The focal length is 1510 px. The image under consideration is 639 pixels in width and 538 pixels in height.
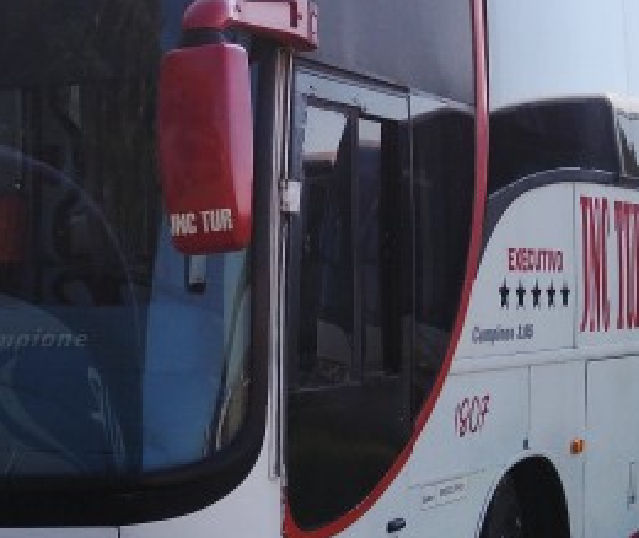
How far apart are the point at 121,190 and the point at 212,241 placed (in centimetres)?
67

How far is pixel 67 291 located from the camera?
400 cm

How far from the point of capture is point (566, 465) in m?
6.44

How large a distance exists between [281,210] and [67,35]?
776mm

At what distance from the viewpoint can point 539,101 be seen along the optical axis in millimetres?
6218

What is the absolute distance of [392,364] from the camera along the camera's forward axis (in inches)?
190

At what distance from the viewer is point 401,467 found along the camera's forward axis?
4864mm

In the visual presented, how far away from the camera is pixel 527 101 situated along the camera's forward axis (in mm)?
6084

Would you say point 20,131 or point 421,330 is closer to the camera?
point 20,131

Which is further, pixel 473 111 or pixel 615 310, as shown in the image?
pixel 615 310

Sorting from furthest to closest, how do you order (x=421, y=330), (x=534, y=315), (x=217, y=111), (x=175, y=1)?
(x=534, y=315), (x=421, y=330), (x=175, y=1), (x=217, y=111)

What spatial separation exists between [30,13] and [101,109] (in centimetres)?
39

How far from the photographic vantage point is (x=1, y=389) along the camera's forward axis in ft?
13.0

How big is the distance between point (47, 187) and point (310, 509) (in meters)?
1.16

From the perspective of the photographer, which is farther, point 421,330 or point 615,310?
point 615,310

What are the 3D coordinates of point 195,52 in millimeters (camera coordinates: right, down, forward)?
(-286, -498, 3486)

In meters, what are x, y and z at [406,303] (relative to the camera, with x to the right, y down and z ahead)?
(0.28, 0.11, 4.93)

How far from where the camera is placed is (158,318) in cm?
393

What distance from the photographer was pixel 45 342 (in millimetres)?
3967

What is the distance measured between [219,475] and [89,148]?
3.14ft

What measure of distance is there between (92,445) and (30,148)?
2.81 ft

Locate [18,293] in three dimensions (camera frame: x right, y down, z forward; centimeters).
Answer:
(-81, 7, 403)

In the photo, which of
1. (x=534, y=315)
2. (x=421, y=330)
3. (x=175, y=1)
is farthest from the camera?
(x=534, y=315)
